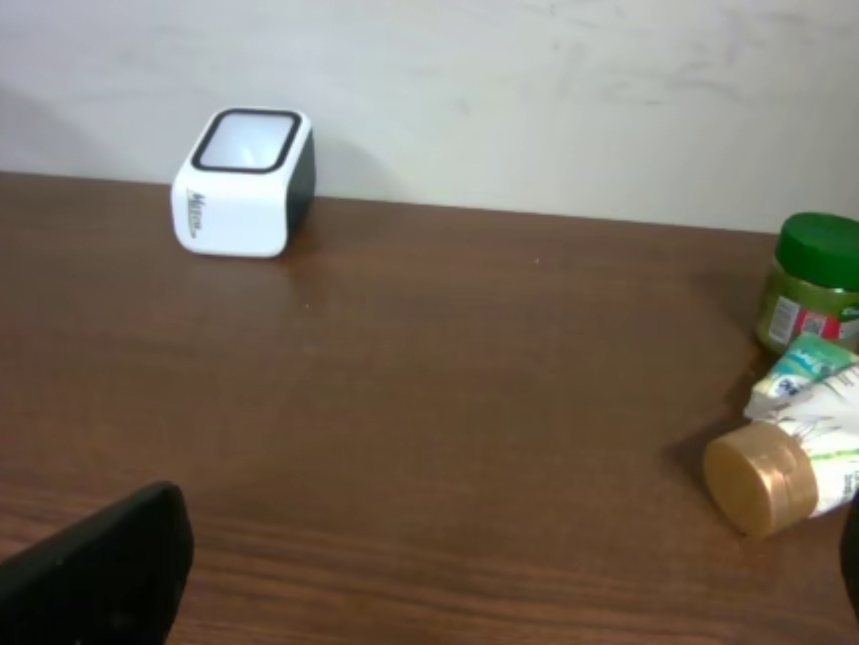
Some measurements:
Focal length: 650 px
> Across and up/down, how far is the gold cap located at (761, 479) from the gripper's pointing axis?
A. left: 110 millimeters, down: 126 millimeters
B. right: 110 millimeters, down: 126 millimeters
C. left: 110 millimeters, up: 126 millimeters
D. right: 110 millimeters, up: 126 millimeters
B
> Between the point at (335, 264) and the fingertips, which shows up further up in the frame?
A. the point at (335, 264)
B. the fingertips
A
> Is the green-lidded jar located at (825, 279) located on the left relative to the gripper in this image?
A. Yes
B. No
B
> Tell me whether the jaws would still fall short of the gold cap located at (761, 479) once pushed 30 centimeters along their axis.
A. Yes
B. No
B
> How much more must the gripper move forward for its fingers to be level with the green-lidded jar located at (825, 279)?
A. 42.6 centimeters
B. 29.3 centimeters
B
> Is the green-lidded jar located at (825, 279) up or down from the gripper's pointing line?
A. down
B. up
A
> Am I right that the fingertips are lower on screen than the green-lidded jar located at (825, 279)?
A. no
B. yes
B
